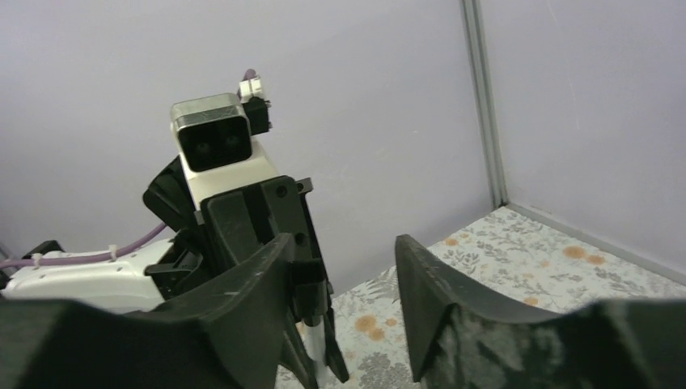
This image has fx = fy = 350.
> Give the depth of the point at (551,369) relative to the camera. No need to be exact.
Roughly 4 cm.
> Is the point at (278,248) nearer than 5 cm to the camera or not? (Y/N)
N.
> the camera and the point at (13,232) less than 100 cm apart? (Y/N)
Y.
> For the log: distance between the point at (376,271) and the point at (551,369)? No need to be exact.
Roughly 87 cm.
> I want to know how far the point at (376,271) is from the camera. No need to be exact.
Roughly 90 cm.
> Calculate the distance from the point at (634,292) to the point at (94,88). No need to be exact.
Roughly 98 cm.
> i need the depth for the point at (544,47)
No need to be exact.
Roughly 66 cm.
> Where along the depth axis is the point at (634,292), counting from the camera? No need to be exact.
Roughly 59 cm.
